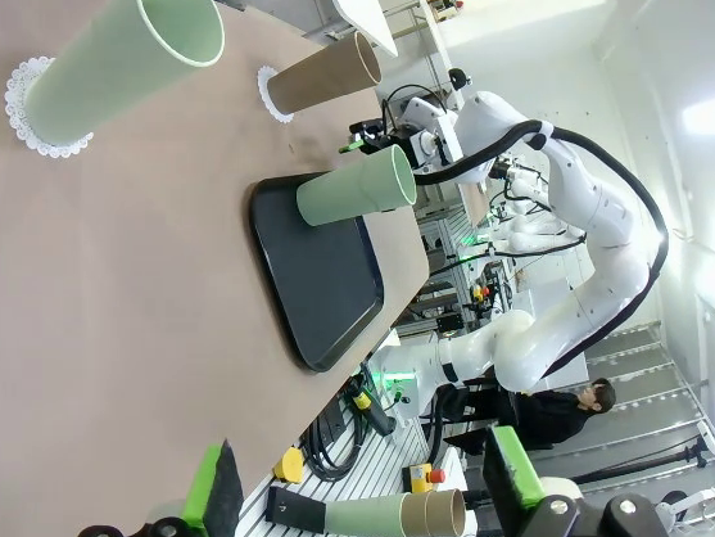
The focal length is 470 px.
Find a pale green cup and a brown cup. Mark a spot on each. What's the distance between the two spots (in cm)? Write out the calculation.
Pale green cup: pixel (378, 183), depth: about 59.7 cm
Brown cup: pixel (340, 70), depth: about 59.9 cm
Gap in the image plane: about 17.2 cm
Depth gap = 59.9 - 59.7 = 0.2 cm
Total distance = sqrt(gap in the image plane^2 + depth gap^2) = sqrt(17.2^2 + 0.2^2) = 17.2 cm
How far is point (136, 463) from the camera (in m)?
0.323
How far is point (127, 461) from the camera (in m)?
0.316
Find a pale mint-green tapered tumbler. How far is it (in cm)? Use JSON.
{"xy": [121, 39], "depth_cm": 22.4}
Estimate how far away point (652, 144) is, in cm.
382.8
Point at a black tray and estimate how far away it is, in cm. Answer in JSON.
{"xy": [324, 276], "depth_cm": 68.6}
